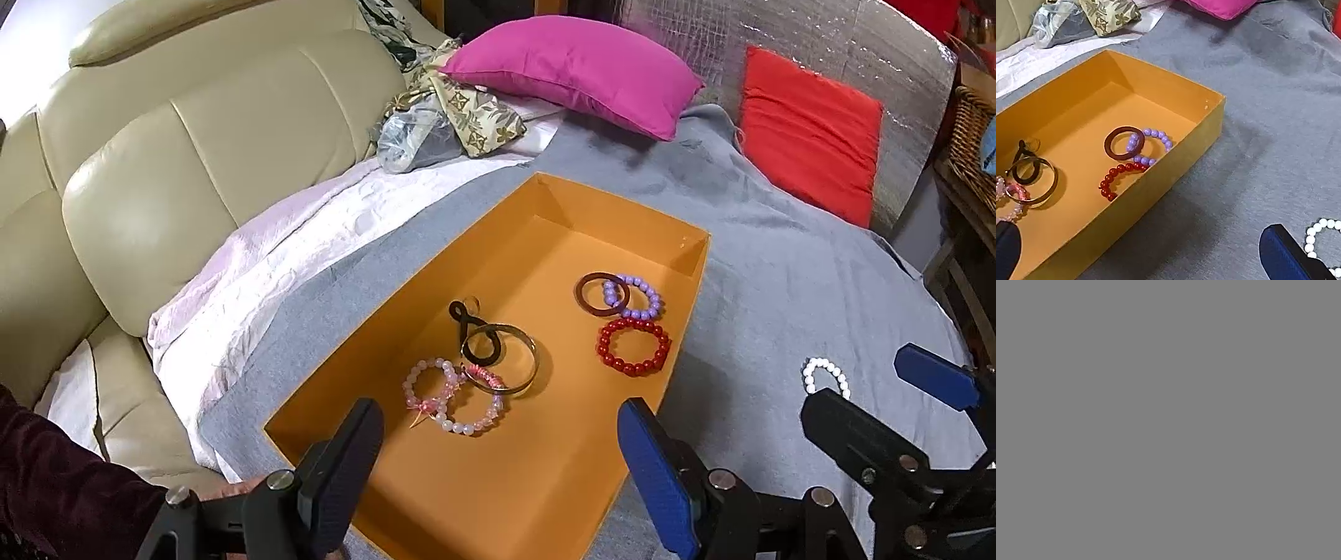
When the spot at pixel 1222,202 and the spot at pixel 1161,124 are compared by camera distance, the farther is the spot at pixel 1161,124.
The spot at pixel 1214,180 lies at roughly 0.33 meters from the camera.
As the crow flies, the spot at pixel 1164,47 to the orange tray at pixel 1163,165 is 0.34 meters.
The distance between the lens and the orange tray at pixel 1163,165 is 0.28 meters.
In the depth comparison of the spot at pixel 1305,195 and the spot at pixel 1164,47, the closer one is the spot at pixel 1305,195.
